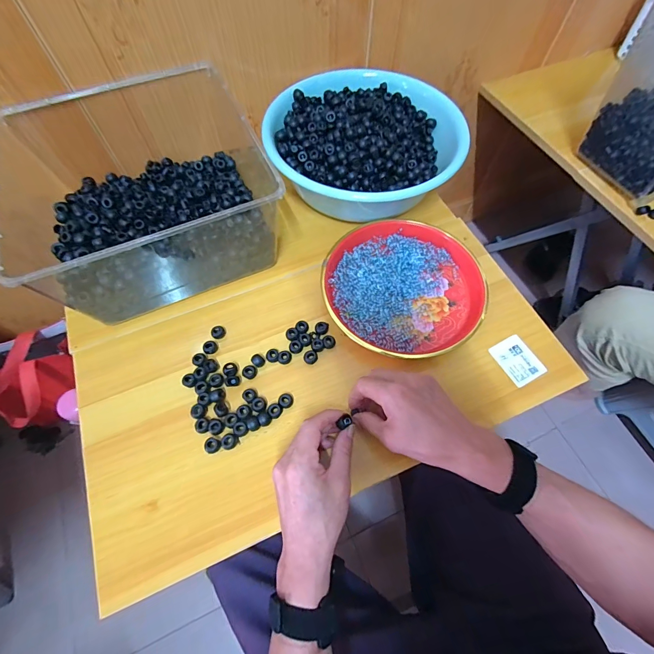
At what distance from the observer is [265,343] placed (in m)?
0.463

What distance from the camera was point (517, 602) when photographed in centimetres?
45.3

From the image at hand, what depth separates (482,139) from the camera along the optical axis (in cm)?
92.3

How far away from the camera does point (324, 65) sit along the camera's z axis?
0.555 meters

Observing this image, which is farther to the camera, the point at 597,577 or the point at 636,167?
the point at 636,167

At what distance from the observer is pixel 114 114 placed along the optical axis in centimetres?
49.6

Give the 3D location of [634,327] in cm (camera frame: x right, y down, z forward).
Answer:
(46.6, 0.0, 51.5)

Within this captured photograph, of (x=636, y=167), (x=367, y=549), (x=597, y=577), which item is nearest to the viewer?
(x=597, y=577)

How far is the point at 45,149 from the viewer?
0.492m

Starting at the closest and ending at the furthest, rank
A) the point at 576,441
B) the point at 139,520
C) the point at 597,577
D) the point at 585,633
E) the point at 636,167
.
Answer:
the point at 597,577
the point at 139,520
the point at 585,633
the point at 636,167
the point at 576,441

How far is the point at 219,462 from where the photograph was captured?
0.385 meters

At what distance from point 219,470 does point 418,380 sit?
0.793ft

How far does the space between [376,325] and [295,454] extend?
0.201m

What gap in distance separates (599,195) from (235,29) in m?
0.627

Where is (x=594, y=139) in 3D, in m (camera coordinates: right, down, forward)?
(0.442, -0.310, 0.562)

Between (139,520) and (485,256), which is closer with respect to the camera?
(139,520)

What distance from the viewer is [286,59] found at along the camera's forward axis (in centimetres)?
52.8

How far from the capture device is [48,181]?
0.521 metres

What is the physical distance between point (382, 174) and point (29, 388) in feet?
2.417

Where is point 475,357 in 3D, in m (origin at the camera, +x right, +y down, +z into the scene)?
(0.193, 0.039, 0.441)

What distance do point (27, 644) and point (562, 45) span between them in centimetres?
163.5

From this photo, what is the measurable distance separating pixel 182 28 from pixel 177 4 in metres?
0.024

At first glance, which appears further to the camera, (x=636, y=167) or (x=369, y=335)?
(x=636, y=167)
